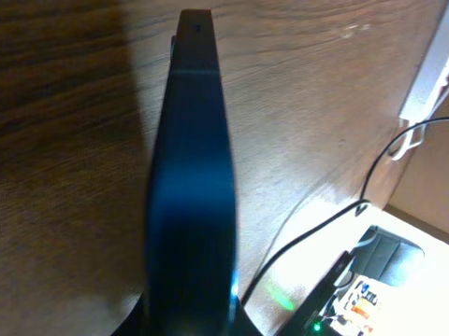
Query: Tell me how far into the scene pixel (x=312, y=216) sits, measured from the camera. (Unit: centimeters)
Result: 32.5 centimeters.
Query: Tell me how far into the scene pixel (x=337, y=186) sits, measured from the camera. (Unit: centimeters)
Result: 35.3 centimeters.
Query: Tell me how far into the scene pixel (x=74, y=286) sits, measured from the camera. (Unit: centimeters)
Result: 11.1 centimeters.
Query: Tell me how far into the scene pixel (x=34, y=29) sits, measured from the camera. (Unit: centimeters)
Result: 6.7 centimeters.
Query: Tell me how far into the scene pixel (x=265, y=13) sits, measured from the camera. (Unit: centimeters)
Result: 12.9 centimeters.
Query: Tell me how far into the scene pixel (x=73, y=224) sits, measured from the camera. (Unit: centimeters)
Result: 9.8 centimeters.
